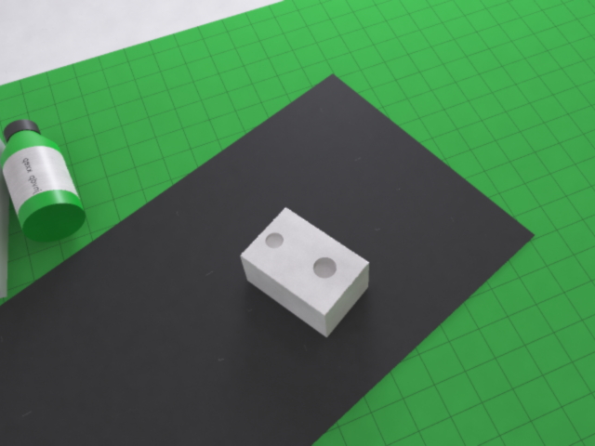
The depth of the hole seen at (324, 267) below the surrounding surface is 0.8 cm.
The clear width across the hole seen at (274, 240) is 1.4 cm.
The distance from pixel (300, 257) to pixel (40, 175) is 23.2 cm.
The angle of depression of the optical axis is 59 deg.
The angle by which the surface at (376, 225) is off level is 0 deg.
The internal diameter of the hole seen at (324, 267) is 1.8 cm.
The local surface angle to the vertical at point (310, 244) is 90 deg.
